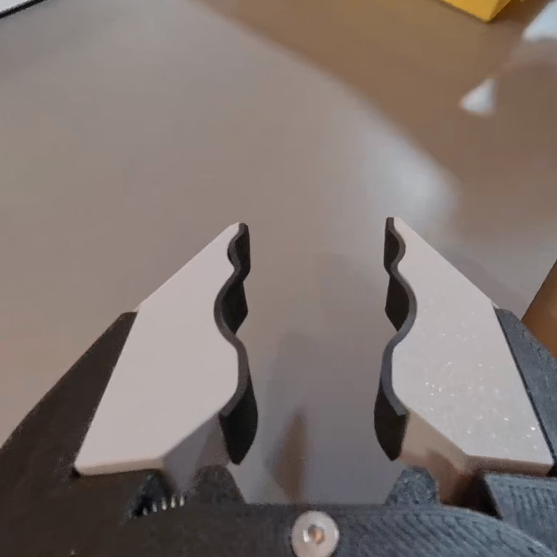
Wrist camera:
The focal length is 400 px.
* **the bare grey table @ [105, 153] distance to camera:** 9 in
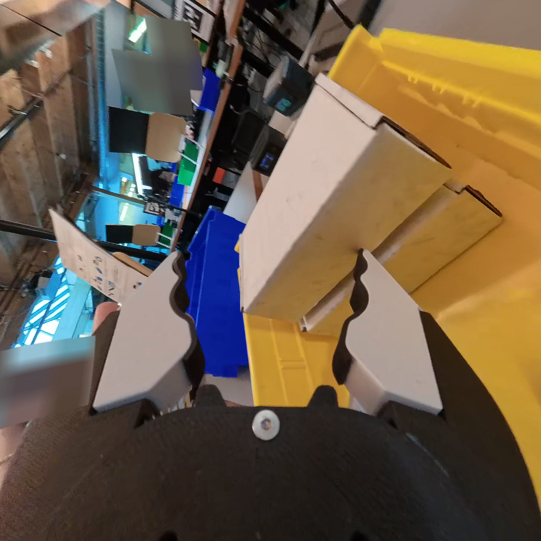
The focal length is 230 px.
* **the yellow bin @ [468, 88] distance to camera:** 4 in
